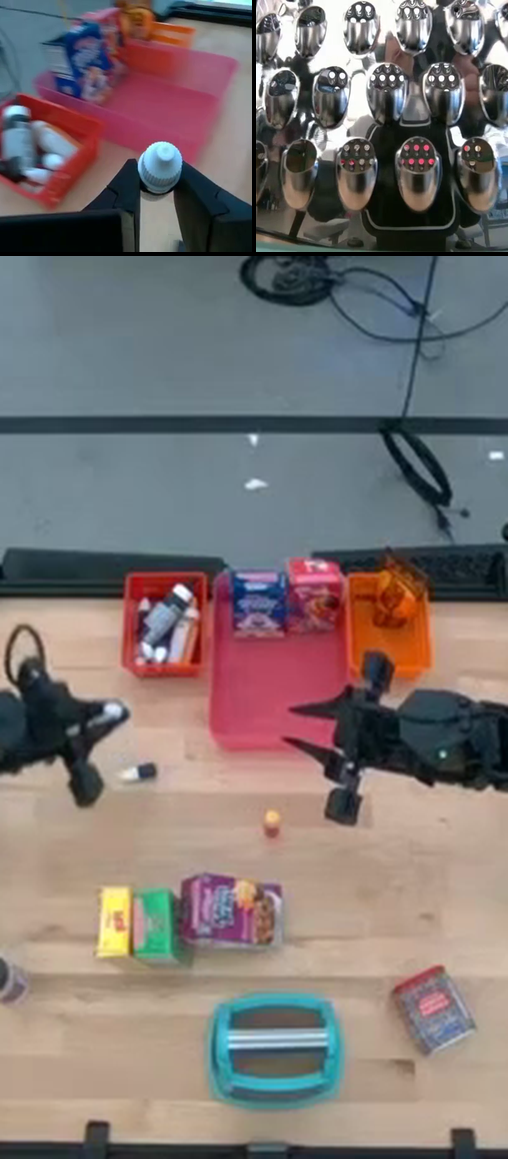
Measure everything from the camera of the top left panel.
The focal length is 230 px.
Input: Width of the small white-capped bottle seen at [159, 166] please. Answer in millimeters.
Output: 19
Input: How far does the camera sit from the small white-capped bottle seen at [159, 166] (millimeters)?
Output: 80
